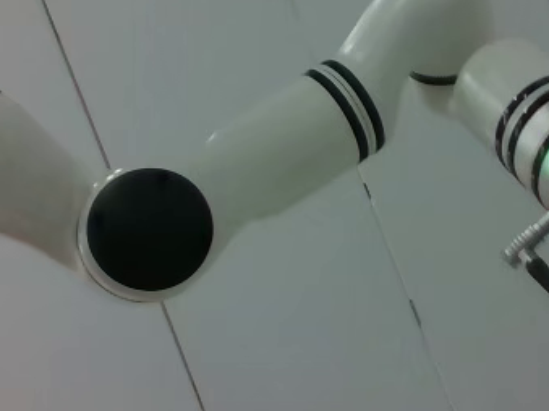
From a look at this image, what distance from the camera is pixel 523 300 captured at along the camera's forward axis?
1.373m

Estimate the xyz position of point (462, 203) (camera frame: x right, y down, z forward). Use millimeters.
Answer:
(267, -4, 1379)

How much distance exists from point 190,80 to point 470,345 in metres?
0.561

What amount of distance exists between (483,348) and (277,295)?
309mm

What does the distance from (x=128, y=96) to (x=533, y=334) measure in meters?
0.682

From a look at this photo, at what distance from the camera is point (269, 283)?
1442 mm

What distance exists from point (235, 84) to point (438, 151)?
30.9cm

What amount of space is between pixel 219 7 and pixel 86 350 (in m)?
0.552

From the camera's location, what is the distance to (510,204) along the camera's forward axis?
1367mm

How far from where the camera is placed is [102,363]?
4.951 ft

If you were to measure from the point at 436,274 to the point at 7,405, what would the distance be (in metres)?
0.688

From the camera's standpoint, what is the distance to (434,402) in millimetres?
1419

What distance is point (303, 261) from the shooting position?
4.689 ft

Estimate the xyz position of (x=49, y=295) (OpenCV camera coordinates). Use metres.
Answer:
(-0.338, 0.136, 1.512)

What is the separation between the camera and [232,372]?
147.3 cm

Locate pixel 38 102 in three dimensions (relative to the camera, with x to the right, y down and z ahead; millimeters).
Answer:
(-350, -153, 1495)

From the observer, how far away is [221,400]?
148.1 centimetres

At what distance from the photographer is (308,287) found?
1433 millimetres
